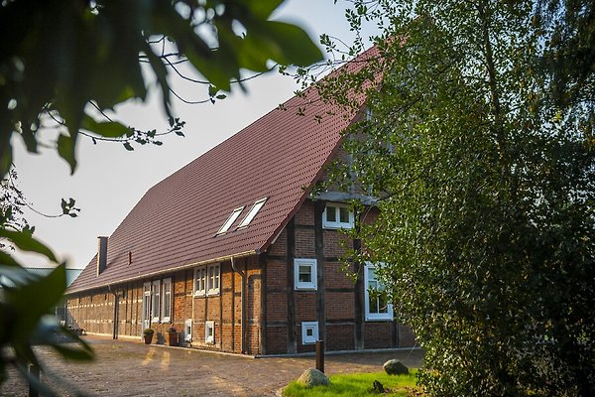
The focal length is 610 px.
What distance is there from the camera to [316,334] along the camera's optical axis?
1557 cm

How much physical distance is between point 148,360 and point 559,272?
10769 millimetres

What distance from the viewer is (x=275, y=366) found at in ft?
41.0

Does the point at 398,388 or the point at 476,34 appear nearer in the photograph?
the point at 476,34

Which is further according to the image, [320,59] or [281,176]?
[281,176]

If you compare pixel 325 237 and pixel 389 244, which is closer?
pixel 389 244

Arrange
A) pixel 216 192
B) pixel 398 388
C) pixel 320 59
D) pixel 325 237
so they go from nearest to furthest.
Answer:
pixel 320 59, pixel 398 388, pixel 325 237, pixel 216 192

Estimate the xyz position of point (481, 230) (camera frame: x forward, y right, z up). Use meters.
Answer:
(6.38, 1.92, -0.34)

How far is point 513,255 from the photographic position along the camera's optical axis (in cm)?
624

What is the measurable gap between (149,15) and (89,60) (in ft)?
0.25

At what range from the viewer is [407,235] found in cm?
729

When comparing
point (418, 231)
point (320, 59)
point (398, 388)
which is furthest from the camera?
point (398, 388)

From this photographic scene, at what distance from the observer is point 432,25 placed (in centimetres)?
741

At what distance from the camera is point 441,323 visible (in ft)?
23.0

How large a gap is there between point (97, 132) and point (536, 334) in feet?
20.2

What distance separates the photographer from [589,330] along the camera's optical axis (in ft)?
20.1

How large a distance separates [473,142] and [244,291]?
992 cm

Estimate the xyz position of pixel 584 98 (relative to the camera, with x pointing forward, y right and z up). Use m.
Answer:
(6.32, 2.97, 1.03)

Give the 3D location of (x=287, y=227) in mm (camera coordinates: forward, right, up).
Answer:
(15633, -266, -748)

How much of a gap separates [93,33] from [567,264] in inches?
248

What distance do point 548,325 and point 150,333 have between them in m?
17.4

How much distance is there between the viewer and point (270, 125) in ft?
74.5

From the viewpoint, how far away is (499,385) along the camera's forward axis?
642 cm
